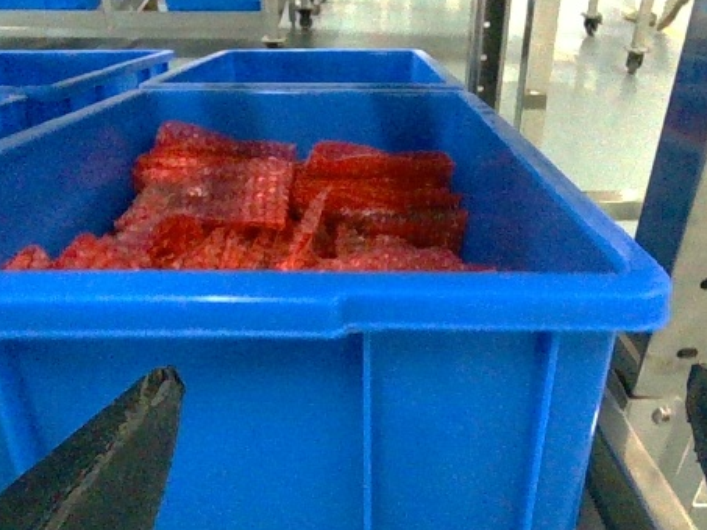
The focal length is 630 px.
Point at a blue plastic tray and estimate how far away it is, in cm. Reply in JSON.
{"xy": [375, 67], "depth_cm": 106.5}
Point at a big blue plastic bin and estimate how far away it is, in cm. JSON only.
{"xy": [386, 426], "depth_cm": 23.2}
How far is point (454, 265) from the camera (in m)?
0.387
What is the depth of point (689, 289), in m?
0.344
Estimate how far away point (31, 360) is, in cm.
21.6
